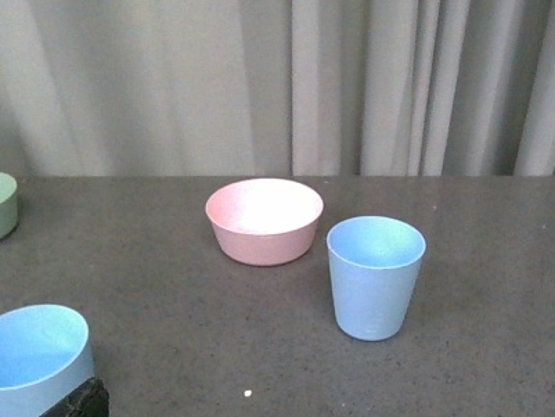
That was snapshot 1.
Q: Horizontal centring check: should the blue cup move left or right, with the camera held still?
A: Left
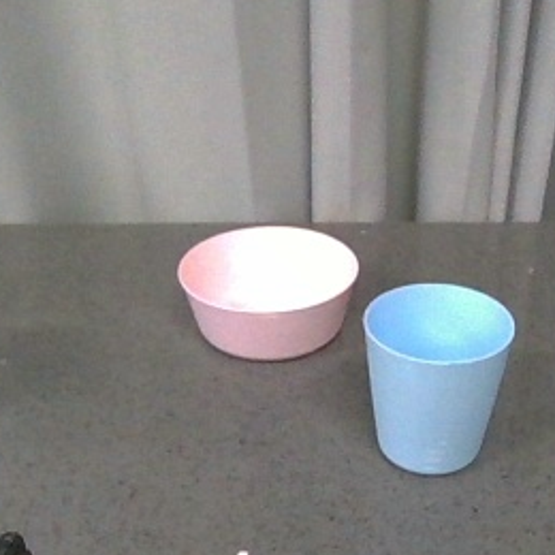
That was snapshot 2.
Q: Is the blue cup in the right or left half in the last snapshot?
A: Right
